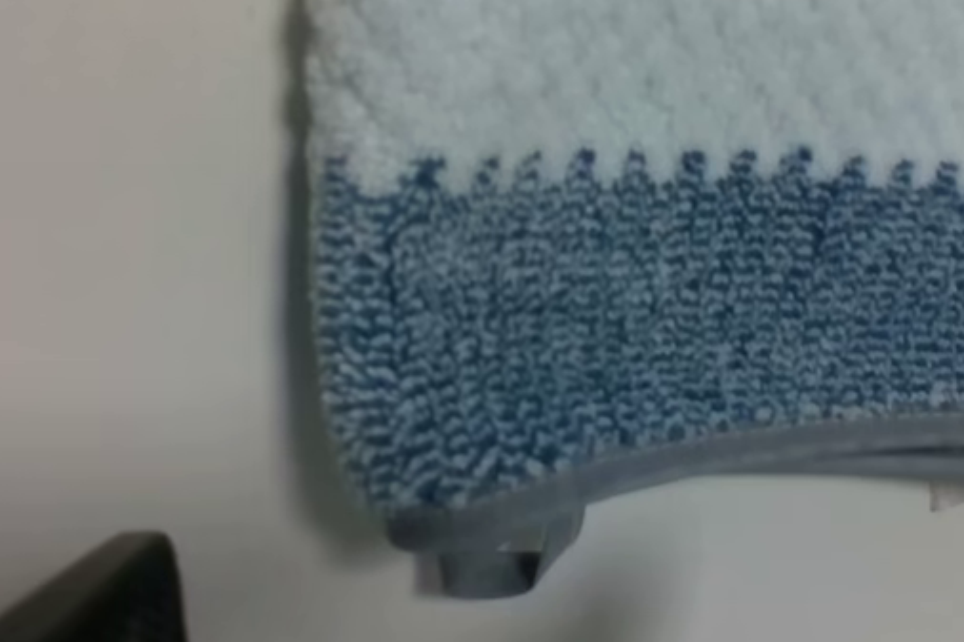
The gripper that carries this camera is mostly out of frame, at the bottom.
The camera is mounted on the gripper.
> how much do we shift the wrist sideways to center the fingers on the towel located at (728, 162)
1.7 centimeters to the right
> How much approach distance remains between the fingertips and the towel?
6.0 centimeters
